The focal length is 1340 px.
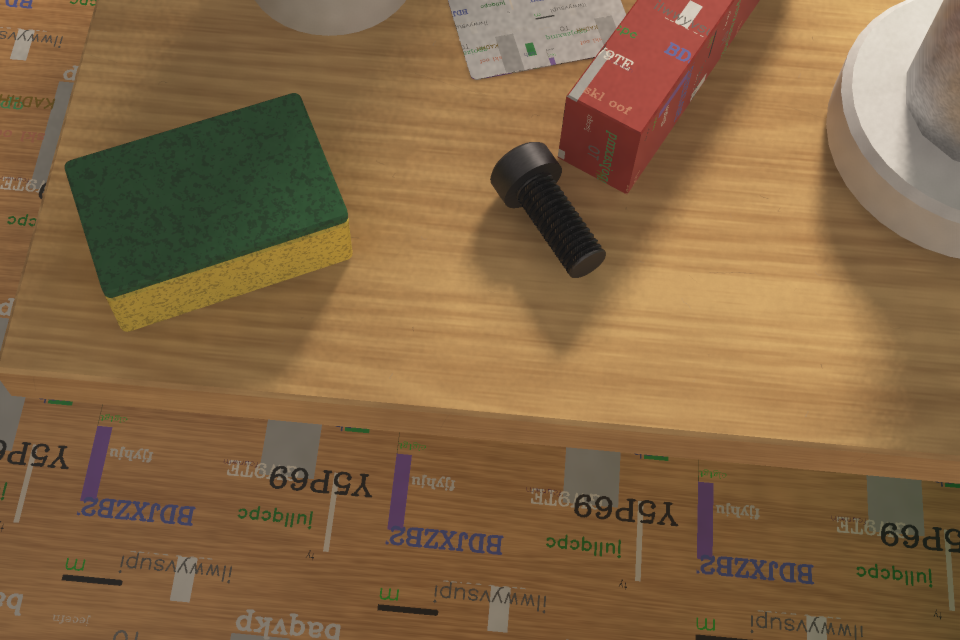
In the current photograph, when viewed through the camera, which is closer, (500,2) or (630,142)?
(630,142)

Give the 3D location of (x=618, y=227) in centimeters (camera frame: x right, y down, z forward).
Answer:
(6.5, -4.3, 62.7)

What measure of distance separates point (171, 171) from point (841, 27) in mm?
343

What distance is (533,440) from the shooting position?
23.75 inches

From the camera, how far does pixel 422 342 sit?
0.60 m

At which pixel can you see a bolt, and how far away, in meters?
(547, 205), 0.604 meters

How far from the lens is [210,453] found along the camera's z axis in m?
1.32

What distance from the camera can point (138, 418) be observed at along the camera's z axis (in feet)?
4.38

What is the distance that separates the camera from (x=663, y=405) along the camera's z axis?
58.7 cm

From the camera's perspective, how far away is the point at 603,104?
595 mm

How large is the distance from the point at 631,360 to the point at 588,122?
10.9cm

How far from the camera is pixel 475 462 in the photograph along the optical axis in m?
1.32

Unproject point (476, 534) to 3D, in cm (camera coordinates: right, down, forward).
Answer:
(-0.3, 20.6, 129.1)

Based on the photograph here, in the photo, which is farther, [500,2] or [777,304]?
[500,2]

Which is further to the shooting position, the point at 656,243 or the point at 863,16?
the point at 863,16

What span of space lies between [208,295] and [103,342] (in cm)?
5.1

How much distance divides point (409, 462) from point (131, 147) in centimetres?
76.5

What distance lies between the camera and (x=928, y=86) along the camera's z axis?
0.60 meters
